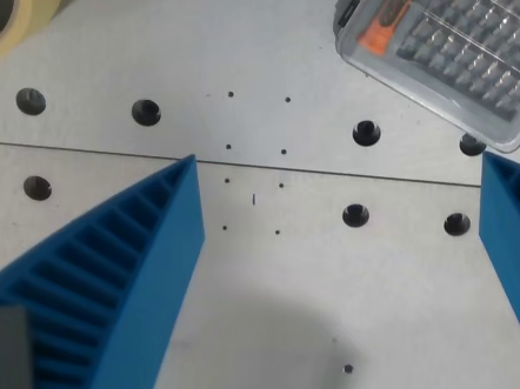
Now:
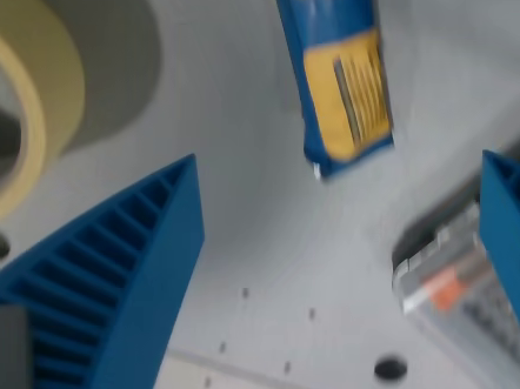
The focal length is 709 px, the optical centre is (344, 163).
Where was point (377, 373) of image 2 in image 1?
[357, 142]
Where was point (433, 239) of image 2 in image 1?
[358, 2]
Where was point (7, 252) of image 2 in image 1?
[45, 105]
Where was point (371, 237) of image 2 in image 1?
[312, 19]
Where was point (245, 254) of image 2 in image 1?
[219, 60]
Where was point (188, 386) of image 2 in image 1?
[213, 188]
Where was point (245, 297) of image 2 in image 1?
[231, 98]
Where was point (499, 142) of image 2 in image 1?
out of view
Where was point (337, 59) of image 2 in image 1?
out of view
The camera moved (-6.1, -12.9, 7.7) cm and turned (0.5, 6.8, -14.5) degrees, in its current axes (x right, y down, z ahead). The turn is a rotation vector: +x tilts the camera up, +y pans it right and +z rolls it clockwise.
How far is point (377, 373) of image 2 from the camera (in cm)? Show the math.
Match in image 1: (357, 142)
Lens distortion: small
Without the rotation = (357, 142) rotated by (-0.5, -6.8, 14.5) degrees = (278, 141)
Shift in y = 141 - 373 = -232 px
Pixels from centre = 141 - 163 = -22 px
Depth = (focal length * move down - pixels from centre * move ahead) / shift = (709 * (-12.9) - (-22) * 7.7) / (-232) = (-9146.1 - (-169.4)) / (-232) = -8976.7 / (-232) = 38.7 cm
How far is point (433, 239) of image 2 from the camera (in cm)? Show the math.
Match in image 1: (358, 2)
Lens distortion: small
Without the rotation = (358, 2) rotated by (-0.5, -6.8, 14.5) degrees = (314, 6)
Shift in y = 6 - 239 = -233 px
Pixels from centre = 6 - 163 = -157 px
Depth = (focal length * move down - pixels from centre * move ahead) / shift = (709 * (-12.9) - (-157) * 7.7) / (-233) = (-9146.1 - (-1208.9)) / (-233) = -7937.2 / (-233) = 34.1 cm
